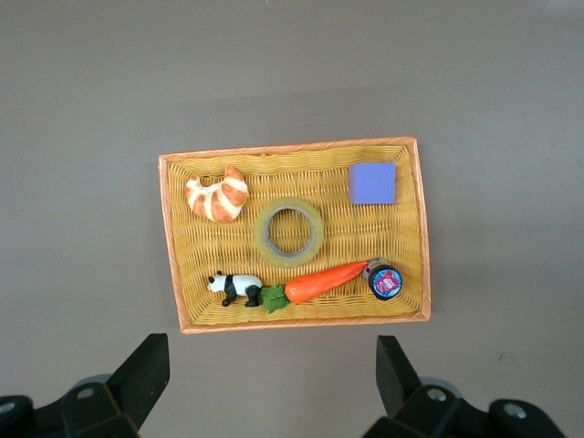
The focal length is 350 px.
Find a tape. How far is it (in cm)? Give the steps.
Position in the image: (286, 260)
Edge pixels: (288, 197), (288, 267)
Apparent size = 267 - 197 = 70 px
True size ≈ 11.1 cm
Depth = focal length · true size / apparent size = 350 · 11.1 / 70 = 55.5 cm
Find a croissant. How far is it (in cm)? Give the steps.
Position in the image: (220, 201)
Edge pixels: (190, 207), (247, 187)
Apparent size = √((247 - 190)² + (207 - 187)²) = 60 px
True size ≈ 9.7 cm
Depth = focal length · true size / apparent size = 350 · 9.7 / 60 = 56.6 cm
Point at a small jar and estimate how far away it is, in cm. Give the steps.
Position in the image: (381, 277)
Edge pixels: (370, 286), (395, 269)
Apparent size = √((395 - 370)² + (286 - 269)²) = 30 px
True size ≈ 4.6 cm
Depth = focal length · true size / apparent size = 350 · 4.6 / 30 = 53.7 cm
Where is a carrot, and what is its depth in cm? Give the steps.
Position in the image: (308, 286)
Edge pixels: (285, 294), (364, 268)
Apparent size = √((364 - 285)² + (294 - 268)²) = 83 px
True size ≈ 13.7 cm
Depth = focal length · true size / apparent size = 350 · 13.7 / 83 = 57.8 cm
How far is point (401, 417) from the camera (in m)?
0.093
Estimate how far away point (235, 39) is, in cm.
58.3
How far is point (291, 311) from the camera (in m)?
0.578
